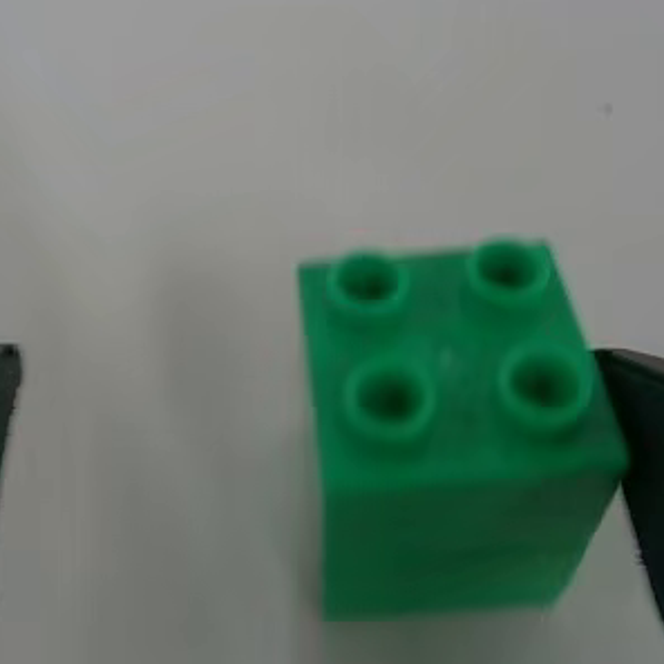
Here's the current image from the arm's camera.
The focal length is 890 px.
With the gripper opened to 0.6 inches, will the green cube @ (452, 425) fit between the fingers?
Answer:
no
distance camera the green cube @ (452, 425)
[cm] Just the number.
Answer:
9.3
